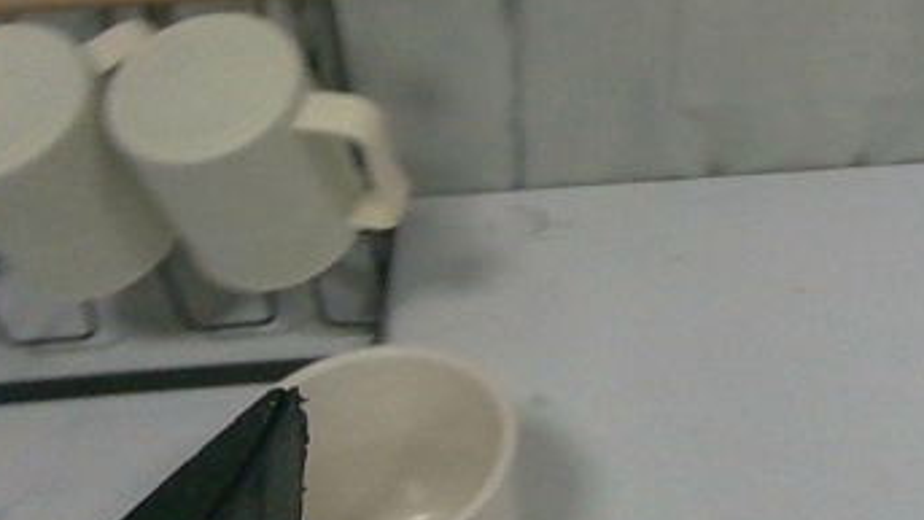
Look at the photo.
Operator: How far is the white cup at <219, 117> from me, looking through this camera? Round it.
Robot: It's 40 cm away.
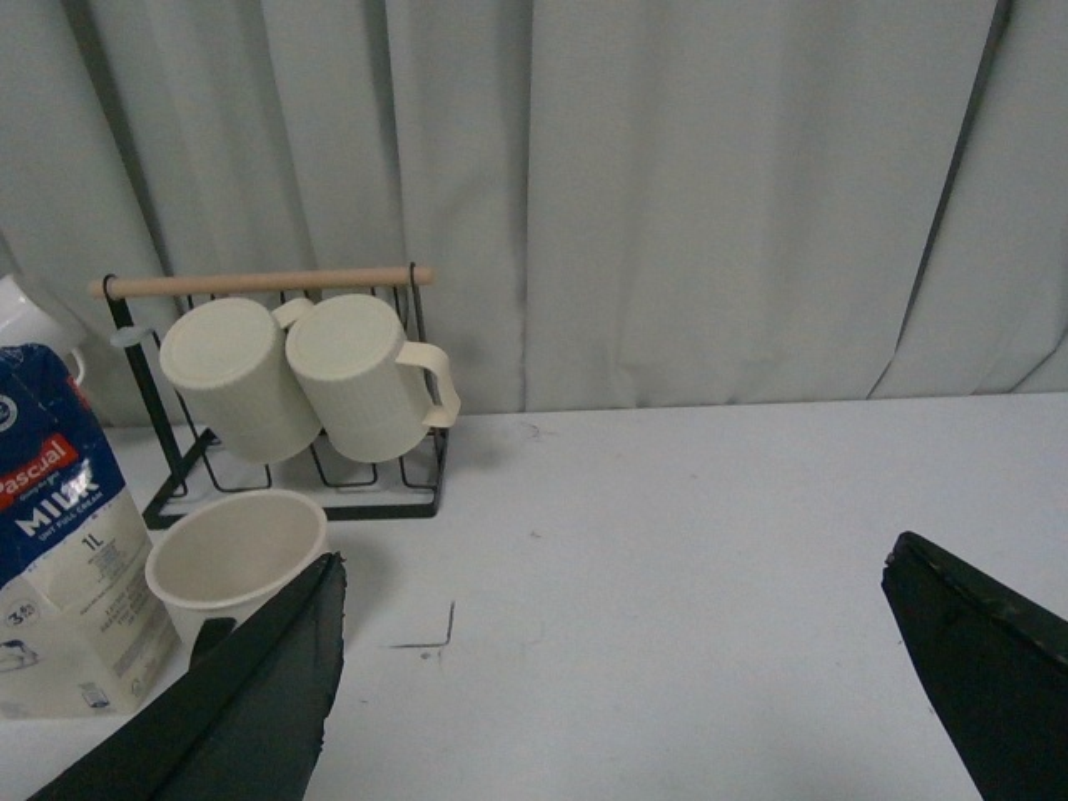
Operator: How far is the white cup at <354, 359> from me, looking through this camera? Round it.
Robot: It's 41 cm away.
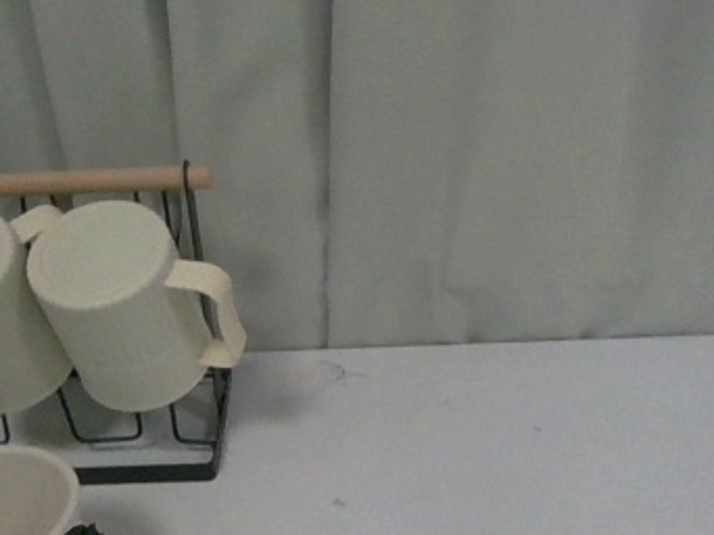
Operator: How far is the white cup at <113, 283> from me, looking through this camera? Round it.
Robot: It's 41 cm away.
